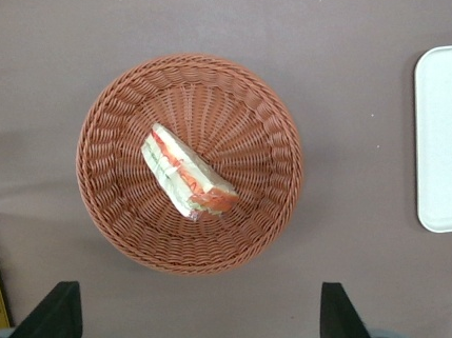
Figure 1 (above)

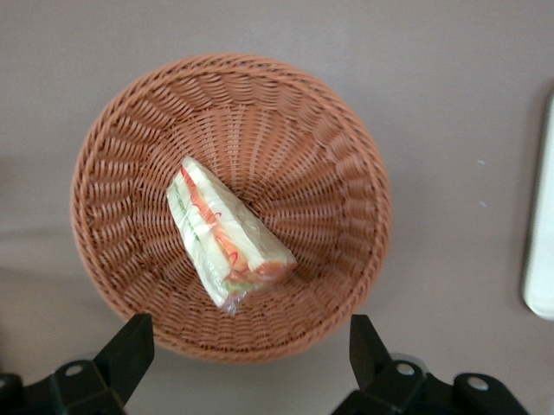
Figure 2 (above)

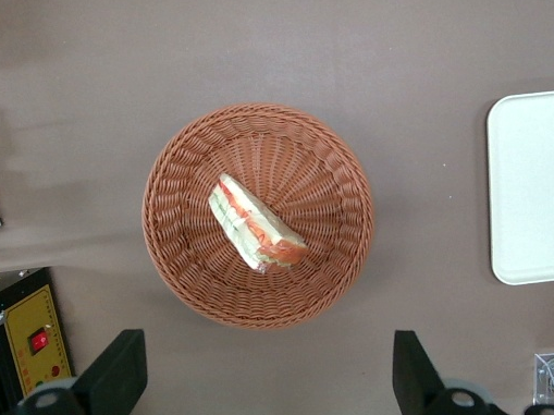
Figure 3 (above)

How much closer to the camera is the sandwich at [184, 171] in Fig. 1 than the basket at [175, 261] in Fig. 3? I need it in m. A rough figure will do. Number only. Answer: 0.08
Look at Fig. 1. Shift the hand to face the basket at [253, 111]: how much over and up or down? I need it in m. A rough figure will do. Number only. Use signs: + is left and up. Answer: (-0.04, 0.05)
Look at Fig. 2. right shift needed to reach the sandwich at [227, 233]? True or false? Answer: false
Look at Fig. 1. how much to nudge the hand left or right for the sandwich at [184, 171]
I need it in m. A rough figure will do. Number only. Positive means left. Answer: 0.04
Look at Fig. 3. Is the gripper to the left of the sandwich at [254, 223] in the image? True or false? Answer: false
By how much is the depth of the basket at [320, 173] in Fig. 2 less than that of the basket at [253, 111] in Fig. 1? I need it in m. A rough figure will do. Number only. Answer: 0.22
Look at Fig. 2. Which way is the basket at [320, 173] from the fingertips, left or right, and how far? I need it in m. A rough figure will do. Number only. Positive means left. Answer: -0.05
